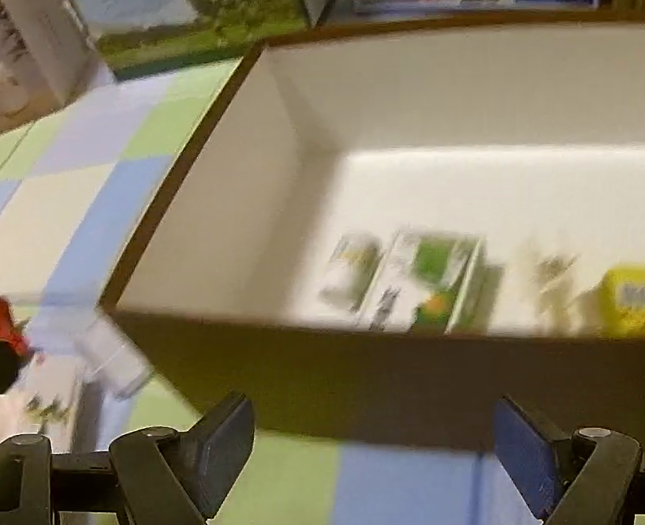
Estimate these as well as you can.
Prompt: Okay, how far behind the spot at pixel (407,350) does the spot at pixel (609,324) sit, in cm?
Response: 8.9

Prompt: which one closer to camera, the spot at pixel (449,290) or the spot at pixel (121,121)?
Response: spot at pixel (449,290)

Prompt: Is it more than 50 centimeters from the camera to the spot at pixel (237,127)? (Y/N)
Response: N.

